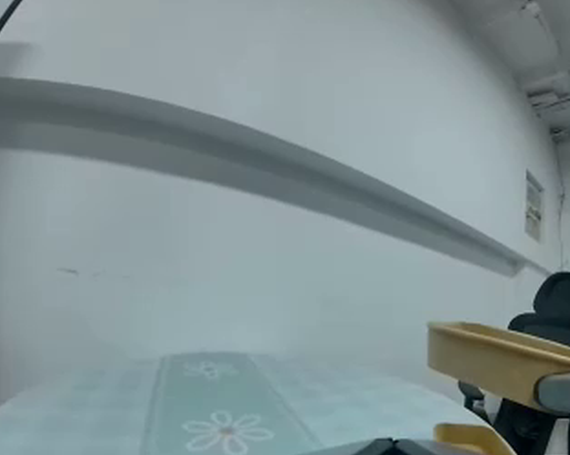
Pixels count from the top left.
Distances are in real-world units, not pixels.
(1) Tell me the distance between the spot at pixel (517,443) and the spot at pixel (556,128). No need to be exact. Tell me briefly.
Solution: I'd say 3.38 metres.
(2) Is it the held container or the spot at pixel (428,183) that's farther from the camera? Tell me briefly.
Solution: The more distant is the spot at pixel (428,183).
